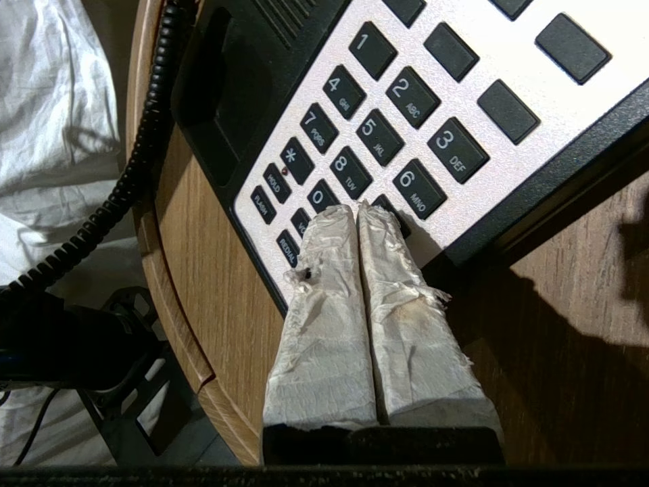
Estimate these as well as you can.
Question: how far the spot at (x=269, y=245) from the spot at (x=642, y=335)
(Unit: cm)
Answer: 13 cm

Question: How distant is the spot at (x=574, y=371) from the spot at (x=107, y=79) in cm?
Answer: 43 cm

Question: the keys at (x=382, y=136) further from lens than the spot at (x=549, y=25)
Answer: yes

